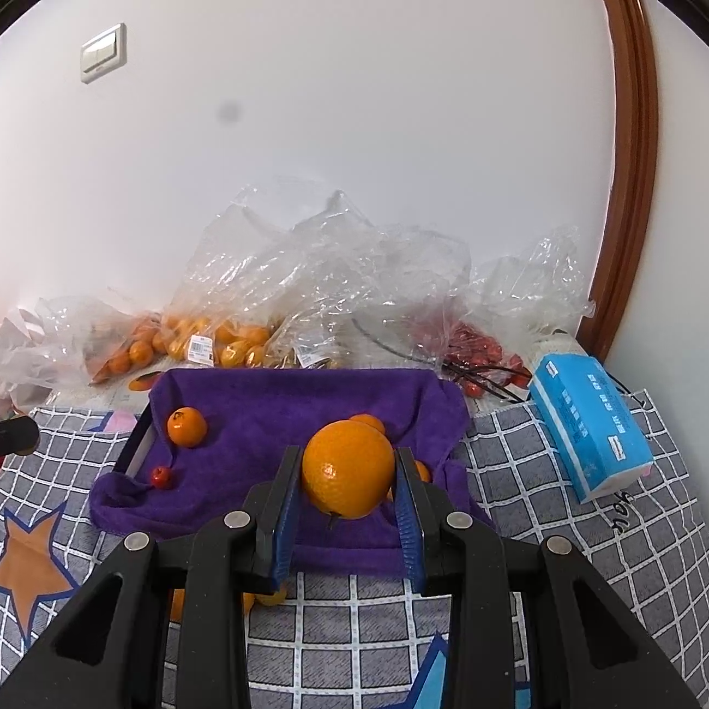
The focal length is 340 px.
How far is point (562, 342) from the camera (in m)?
0.46
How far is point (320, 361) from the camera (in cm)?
40.4
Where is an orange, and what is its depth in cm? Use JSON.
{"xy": [346, 458], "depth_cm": 9.9}
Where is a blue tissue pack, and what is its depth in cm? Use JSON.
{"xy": [604, 449], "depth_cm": 23.0}
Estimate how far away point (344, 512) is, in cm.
9.8
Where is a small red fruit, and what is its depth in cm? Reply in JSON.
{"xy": [161, 476], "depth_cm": 28.0}
